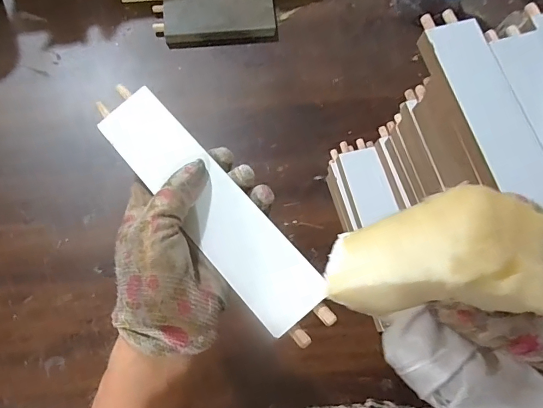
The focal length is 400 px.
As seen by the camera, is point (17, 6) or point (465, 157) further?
point (17, 6)

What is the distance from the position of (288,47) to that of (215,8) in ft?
0.371

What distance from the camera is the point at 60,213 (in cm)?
46.6

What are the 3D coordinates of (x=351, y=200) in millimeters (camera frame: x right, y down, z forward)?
(86, -2, 470)

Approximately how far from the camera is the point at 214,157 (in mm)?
275

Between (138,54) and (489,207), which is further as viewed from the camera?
(138,54)

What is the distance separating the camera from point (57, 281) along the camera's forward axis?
1.453 feet

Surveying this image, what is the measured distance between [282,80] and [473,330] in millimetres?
427

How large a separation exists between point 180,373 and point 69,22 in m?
0.548

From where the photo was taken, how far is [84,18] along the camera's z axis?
56.7 cm

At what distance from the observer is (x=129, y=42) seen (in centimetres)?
55.9

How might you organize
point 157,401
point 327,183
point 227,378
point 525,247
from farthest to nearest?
1. point 327,183
2. point 227,378
3. point 157,401
4. point 525,247

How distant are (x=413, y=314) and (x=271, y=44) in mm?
454

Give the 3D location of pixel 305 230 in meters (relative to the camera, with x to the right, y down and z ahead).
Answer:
(0.038, 0.034, 0.491)

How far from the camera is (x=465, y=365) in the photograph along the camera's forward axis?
217mm

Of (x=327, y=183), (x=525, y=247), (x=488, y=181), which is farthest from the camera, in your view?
(x=327, y=183)

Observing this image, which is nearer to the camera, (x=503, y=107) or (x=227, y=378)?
(x=503, y=107)

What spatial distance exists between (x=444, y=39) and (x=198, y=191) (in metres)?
0.255

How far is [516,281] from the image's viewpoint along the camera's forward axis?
7.18 inches

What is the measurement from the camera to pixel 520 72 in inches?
14.22

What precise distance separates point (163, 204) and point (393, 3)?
526 millimetres

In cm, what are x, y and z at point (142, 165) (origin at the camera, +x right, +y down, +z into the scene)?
(-9.0, -2.6, 26.9)

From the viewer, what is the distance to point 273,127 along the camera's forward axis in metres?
0.533
